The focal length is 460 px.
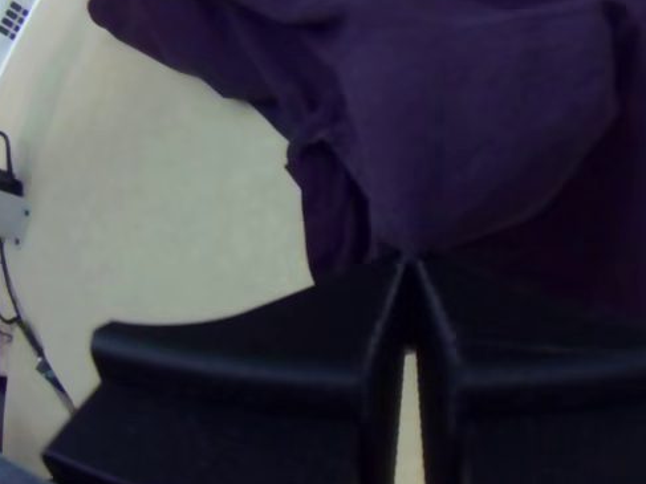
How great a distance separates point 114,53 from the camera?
1.337 ft

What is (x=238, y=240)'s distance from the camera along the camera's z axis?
298mm

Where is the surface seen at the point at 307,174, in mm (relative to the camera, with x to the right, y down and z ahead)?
(-9, -37, 254)

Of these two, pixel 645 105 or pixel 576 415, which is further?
pixel 645 105

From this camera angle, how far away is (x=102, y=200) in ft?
1.242

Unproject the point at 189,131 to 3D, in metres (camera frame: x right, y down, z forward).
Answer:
(-0.105, -0.079, 0.334)

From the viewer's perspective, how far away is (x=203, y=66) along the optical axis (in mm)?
302

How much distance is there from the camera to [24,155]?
484 mm

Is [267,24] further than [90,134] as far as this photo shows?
No

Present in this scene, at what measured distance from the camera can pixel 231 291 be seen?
11.70 inches

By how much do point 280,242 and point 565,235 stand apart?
0.546ft

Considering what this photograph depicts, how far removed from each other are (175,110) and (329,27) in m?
0.175

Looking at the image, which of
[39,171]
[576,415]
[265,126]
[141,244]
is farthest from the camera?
[39,171]

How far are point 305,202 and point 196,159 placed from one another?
0.114m

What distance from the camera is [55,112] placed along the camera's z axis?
45.6 centimetres

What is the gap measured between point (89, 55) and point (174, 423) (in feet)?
1.686

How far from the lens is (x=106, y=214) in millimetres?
373
